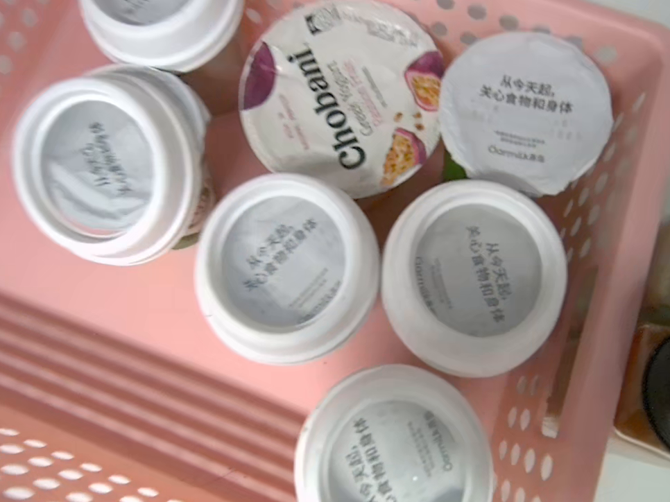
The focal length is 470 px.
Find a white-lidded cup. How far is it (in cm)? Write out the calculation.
Position in the image: (392, 475)
Opposite edges: (295, 484), (492, 467)
Size in pixels = √((492 − 295)² + (484 − 467)²) = 198 px
Real size ≈ 6.7 cm
Distance = focal length × real size ÷ size in pixels = 470 × 6.7 ÷ 198 = 15.9 cm
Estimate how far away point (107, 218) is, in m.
0.181
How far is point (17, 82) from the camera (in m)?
0.263
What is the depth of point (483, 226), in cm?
17.7
